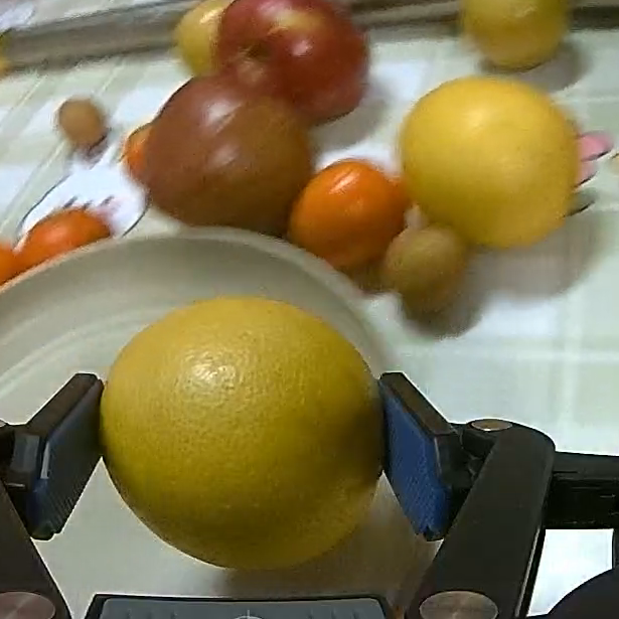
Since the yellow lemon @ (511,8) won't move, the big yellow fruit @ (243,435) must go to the right in the image to meet it.
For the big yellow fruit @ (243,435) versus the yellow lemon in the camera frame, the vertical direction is down.
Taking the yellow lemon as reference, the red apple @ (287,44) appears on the left side in the photo.
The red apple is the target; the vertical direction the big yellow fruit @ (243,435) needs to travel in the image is up.
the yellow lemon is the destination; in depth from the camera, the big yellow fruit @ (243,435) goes farther
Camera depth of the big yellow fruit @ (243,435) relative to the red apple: closer.
